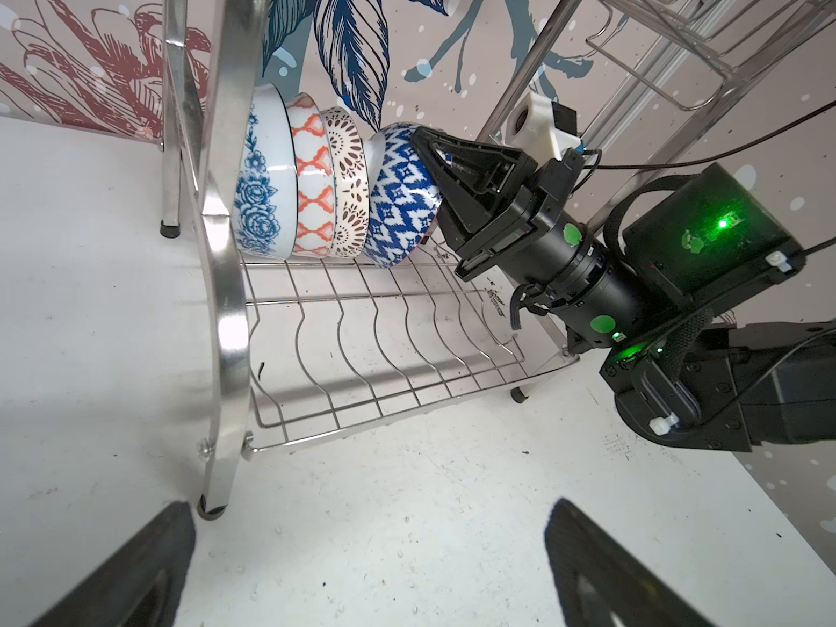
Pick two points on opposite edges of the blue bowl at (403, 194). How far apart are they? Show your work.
Actual span ≈ 5.2 cm
Edges: (371, 191), (442, 200)
Apparent span = √((442 − 371)² + (200 − 191)²) = 72 px
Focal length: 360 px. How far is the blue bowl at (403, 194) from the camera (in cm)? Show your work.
Depth = focal length × actual span / apparent span = 360 × 5.2 / 72 = 26.0 cm
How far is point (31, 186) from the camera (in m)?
0.302
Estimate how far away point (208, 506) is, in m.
0.199
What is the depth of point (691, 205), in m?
0.214
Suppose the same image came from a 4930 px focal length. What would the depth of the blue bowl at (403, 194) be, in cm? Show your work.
Depth = focal length × actual span / apparent span = 4930 × 5.2 / 72 = 356.1 cm
